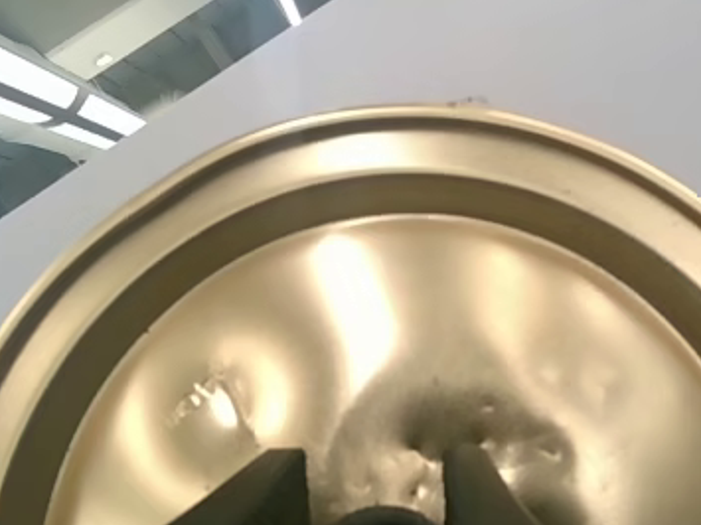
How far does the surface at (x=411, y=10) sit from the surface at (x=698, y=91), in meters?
0.139 m.

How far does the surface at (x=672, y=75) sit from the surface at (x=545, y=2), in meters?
0.070 m.

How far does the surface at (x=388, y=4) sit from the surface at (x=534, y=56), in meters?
0.076 m.

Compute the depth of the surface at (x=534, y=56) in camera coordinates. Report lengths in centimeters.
35.0 cm.

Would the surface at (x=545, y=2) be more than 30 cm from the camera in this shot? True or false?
True.

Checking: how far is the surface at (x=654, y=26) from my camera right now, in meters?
0.343 m.

